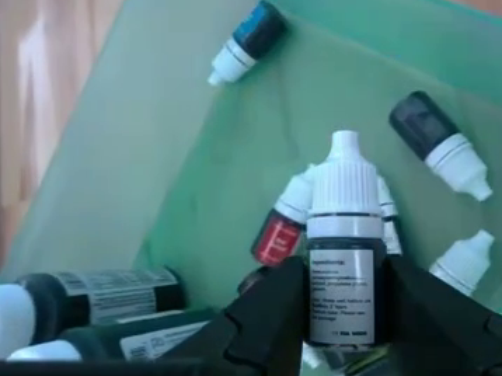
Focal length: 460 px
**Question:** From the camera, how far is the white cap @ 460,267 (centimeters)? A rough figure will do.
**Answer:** 17cm

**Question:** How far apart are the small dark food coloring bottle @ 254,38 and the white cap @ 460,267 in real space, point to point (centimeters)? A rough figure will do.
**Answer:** 14cm

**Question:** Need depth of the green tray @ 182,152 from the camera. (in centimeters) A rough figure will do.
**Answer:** 25cm

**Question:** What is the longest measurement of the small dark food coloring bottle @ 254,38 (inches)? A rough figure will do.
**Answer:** 2in

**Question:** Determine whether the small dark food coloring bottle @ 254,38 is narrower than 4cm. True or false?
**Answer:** true

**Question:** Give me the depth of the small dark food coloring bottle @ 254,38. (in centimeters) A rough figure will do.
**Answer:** 22cm

